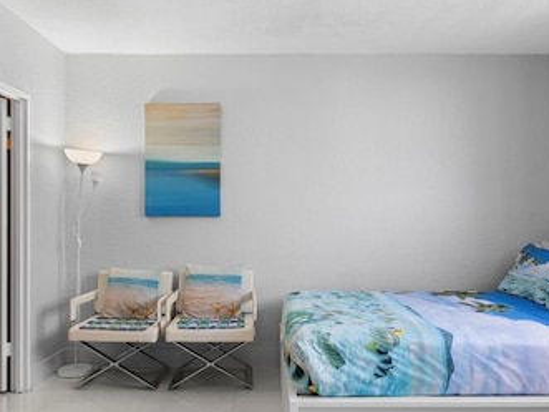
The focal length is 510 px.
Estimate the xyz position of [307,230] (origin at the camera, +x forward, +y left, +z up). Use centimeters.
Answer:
(439, -29, -21)

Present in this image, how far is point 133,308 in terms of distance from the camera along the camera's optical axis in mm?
4032

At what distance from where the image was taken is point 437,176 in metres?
4.38

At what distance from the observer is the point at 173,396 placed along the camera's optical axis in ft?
12.1

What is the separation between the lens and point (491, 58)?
14.4 feet

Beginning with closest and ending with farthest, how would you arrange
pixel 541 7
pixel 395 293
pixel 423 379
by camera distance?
pixel 423 379 < pixel 541 7 < pixel 395 293

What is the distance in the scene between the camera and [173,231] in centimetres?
442

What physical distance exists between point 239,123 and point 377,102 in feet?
3.97

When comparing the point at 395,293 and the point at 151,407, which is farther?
the point at 395,293

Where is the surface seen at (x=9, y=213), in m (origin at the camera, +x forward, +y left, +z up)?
(3.81, 1.99, -0.06)

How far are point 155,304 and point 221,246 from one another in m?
0.75

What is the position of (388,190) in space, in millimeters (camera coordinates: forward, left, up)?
(4382, -993, 132)

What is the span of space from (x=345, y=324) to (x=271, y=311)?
5.50ft

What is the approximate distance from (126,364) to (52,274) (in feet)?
3.23

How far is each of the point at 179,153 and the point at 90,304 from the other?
5.06ft

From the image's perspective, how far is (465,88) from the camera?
439 cm

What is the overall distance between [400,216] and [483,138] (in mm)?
983

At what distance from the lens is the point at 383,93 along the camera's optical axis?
4400 mm

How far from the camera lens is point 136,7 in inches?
136

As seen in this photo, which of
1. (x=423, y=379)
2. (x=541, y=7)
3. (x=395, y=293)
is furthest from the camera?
(x=395, y=293)

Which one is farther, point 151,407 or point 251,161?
point 251,161

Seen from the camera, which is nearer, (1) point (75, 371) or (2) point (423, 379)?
(2) point (423, 379)

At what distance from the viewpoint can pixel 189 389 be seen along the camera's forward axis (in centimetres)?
382
